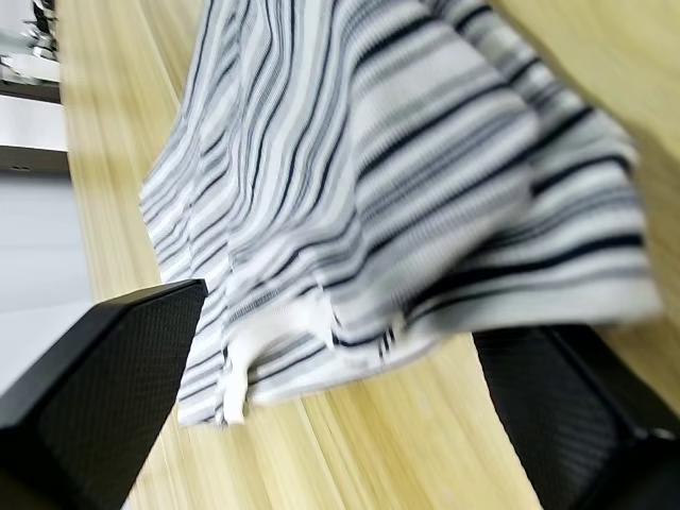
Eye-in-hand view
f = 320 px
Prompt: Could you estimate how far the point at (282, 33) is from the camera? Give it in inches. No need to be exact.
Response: ~5 inches

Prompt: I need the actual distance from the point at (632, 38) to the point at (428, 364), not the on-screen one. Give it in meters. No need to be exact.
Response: ~0.11 meters

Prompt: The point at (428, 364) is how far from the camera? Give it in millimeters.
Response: ~114 millimeters

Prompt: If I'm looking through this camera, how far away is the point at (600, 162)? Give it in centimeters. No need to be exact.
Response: ~7 centimeters

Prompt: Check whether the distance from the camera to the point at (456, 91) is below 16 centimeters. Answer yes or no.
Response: Yes

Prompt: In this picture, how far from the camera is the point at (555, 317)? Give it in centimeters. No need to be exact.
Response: ~7 centimeters

